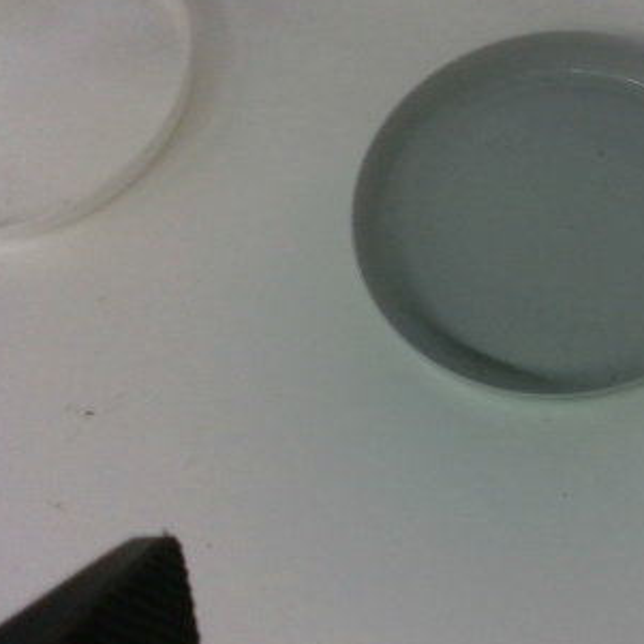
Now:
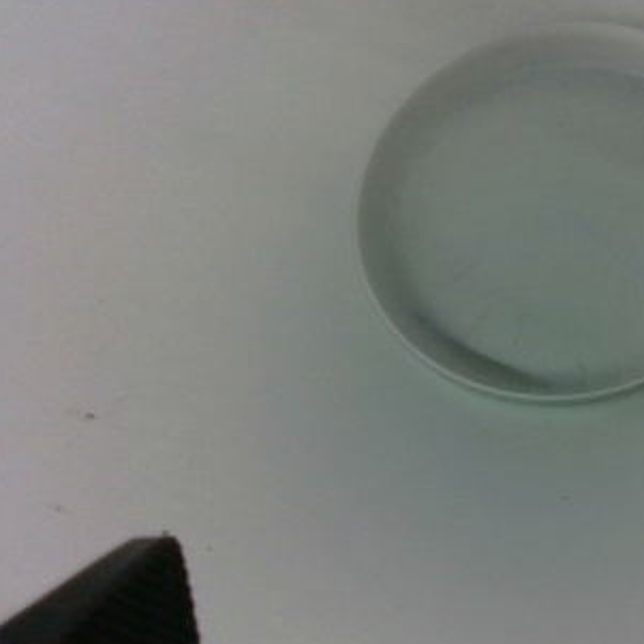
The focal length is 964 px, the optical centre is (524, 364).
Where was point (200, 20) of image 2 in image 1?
[199, 18]
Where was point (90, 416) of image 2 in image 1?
[90, 414]
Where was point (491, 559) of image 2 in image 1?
[488, 557]
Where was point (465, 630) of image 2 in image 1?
[463, 628]
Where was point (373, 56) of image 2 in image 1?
[372, 54]
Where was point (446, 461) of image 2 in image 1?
[444, 459]
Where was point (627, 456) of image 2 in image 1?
[626, 454]
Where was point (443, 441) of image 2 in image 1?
[442, 439]
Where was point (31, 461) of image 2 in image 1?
[30, 458]
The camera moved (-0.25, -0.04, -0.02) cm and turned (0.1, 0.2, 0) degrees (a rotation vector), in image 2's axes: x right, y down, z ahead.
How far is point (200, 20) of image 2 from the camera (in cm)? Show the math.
Match in image 1: (199, 18)
Lens distortion: small
With the camera's turn undone = (199, 18) rotated by (-0.1, -0.2, 0) degrees = (195, 19)
Shift in x = 195 - 200 = -5 px, too small to triangulate
Depth ≈ 51.3 cm
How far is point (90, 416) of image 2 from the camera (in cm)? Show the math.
Match in image 1: (90, 414)
Lens distortion: small
With the camera's turn undone = (90, 414) rotated by (-0.1, -0.2, 0) degrees = (86, 416)
Shift in x = 86 - 90 = -4 px, too small to triangulate
Depth ≈ 43.1 cm
